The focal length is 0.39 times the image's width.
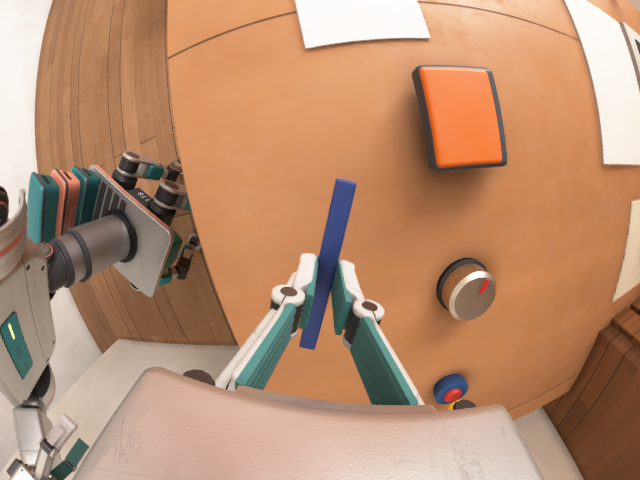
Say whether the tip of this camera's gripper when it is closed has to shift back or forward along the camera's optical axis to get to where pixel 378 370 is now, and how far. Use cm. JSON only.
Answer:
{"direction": "back", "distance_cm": 7.9}

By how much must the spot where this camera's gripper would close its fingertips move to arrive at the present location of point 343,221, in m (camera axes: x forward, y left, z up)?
(-0.005, -0.012, 0.041)

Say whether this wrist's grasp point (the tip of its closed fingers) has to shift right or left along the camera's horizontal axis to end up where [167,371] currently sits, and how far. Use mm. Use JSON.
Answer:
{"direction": "left", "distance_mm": 37}

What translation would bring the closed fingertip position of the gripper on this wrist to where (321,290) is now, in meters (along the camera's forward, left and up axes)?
(0.011, 0.002, -0.008)

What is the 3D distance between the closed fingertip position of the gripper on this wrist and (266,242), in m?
0.186

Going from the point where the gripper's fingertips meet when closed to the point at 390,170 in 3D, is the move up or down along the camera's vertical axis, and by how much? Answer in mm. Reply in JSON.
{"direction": "up", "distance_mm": 116}

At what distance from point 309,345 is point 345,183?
13.2 cm

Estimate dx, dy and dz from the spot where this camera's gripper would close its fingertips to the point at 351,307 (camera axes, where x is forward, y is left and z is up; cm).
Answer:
(-3.4, -1.4, -0.9)

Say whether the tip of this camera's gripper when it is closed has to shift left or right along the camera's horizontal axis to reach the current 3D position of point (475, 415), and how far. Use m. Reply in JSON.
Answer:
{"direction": "right", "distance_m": 0.036}

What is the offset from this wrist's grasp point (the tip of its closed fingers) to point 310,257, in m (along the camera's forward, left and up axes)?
(0.002, 0.010, 0.017)

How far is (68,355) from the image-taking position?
4.315ft

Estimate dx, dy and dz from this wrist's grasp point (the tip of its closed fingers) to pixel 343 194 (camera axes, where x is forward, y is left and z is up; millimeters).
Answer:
(-10, -12, 58)

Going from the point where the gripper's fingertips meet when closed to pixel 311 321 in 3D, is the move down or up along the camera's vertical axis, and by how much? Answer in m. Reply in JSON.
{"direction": "down", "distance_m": 0.035}

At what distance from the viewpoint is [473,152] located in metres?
0.239

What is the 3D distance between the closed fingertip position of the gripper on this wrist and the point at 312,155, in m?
0.187

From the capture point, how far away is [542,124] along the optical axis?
0.254 meters

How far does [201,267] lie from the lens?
1320mm

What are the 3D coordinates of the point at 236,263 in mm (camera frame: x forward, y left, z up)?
(350, 121, -34)
